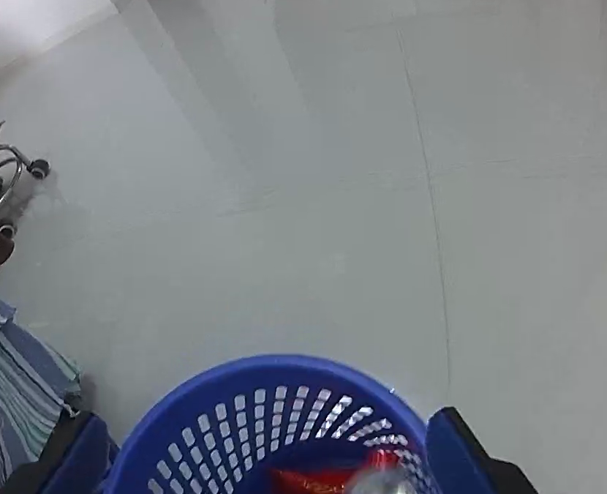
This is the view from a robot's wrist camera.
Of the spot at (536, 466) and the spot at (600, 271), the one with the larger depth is the spot at (600, 271).
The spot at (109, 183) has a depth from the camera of 40.0 in.
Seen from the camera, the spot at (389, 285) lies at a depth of 25.0 in.
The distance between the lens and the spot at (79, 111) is 54.1 in.
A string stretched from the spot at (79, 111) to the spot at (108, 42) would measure 24.4 in.
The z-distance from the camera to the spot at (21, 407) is 16.4 in.
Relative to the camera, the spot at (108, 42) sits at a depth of 69.7 in.
